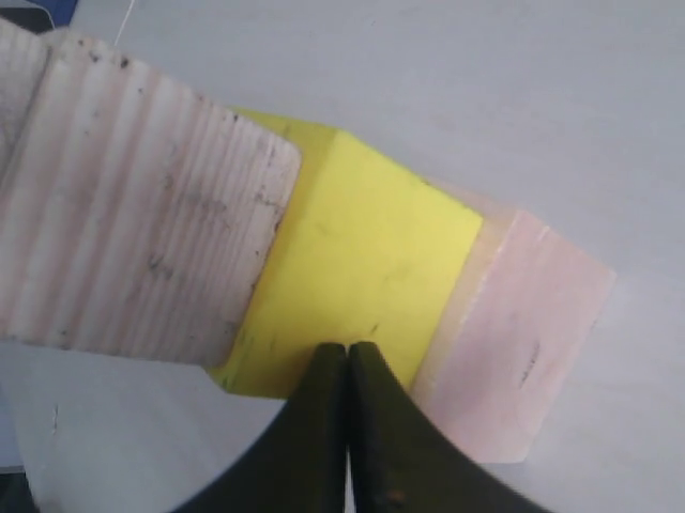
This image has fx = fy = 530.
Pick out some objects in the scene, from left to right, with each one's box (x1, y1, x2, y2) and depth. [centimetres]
1. yellow block: [214, 112, 483, 398], 12.0 cm
2. pink block: [411, 187, 615, 463], 15.3 cm

